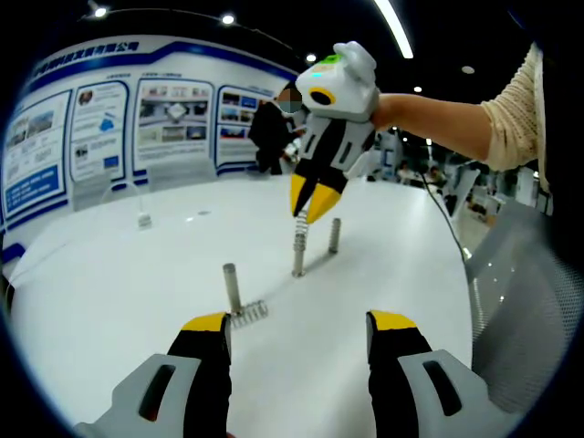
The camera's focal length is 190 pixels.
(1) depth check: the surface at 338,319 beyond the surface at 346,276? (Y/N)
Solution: N
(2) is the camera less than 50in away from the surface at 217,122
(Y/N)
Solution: N
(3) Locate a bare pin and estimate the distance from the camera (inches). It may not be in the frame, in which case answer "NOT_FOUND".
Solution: 231,288, 6.5in
